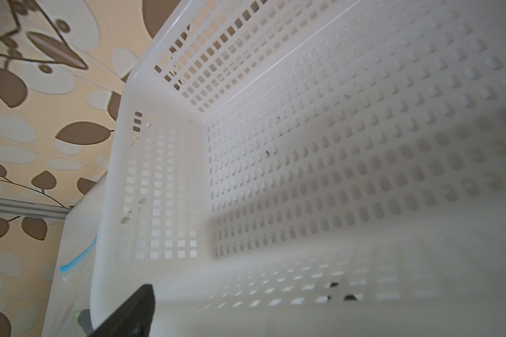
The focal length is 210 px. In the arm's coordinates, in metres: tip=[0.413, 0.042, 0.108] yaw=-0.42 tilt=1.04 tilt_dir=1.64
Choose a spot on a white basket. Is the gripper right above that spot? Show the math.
White basket: at (314, 211)
Going straight down, the gripper lands at: (312, 284)
Gap right in the picture ≈ 0.010 m
Gap up in the picture ≈ 0.053 m
Picture right, in the arm's axes = (cos(yaw), sin(yaw)) = (cos(-0.42), sin(-0.42)) = (0.913, -0.408)
Picture up, in the arm's axes = (-sin(yaw), cos(yaw)) = (0.408, 0.913)
Move = gap right * picture right + gap up * picture up = 0.010 * (0.913, -0.408) + 0.053 * (0.408, 0.913) = (0.031, 0.044) m
Goal = tip + move = (0.413, 0.042) + (0.031, 0.044) = (0.444, 0.086) m
Length of the move = sqrt(0.031^2 + 0.044^2) = 0.054 m
Lined up (within 0.02 m)? 0.054 >= 0.02, so no
